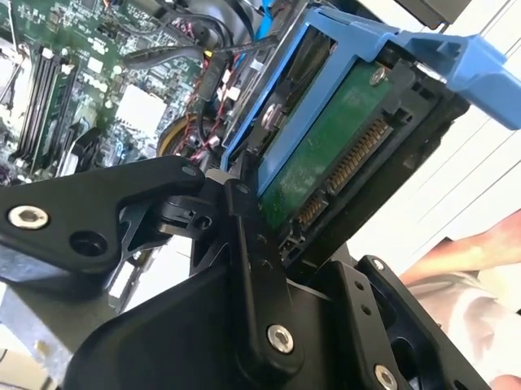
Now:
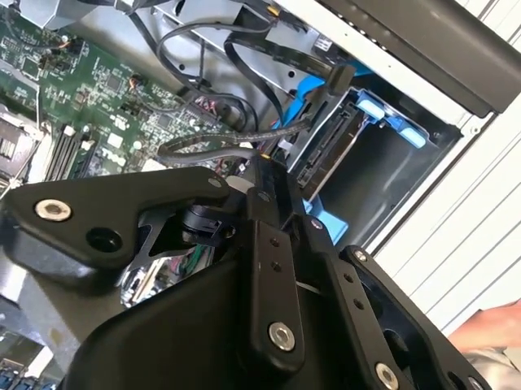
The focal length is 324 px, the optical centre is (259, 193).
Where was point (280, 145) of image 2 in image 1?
[252, 65]
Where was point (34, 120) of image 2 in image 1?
[11, 41]
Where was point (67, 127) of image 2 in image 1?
[45, 49]
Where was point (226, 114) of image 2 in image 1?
[205, 38]
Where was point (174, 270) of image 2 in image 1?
hidden
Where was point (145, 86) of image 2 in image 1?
[120, 6]
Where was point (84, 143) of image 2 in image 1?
[64, 66]
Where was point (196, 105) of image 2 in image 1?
[173, 27]
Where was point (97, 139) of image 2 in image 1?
[77, 63]
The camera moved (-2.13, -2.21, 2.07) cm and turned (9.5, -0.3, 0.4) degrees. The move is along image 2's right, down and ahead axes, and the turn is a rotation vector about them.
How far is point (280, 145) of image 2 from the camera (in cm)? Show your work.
Match in image 1: (252, 65)
Lens distortion: small
Without the rotation = (252, 65) rotated by (-9.5, 0.3, -0.4) degrees = (253, 124)
Parallax in x = 253 - 280 = -27 px
Pixels from centre = 253 - 259 = -6 px
Depth = (focal length · move right - pixels from centre · move ahead) / parallax = (324 · (-2.13) - (-6) · 2.07) / (-27) = (-690.12 - (-12.42)) / (-27) = -677.7 / (-27) = 25.1 cm
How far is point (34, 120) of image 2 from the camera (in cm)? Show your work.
Match in image 1: (11, 41)
Lens distortion: small
Without the rotation = (11, 41) rotated by (-9.5, 0.3, -0.4) degrees = (27, 104)
Parallax in y = 104 - 120 = -16 px
Pixels from centre = 104 - 193 = -89 px
Depth = (focal length · move down - pixels from centre · move ahead) / parallax = (324 · (-2.21) - (-89) · 2.07) / (-16) = (-716.04 - (-184.23)) / (-16) = -531.81 / (-16) = 33.2 cm
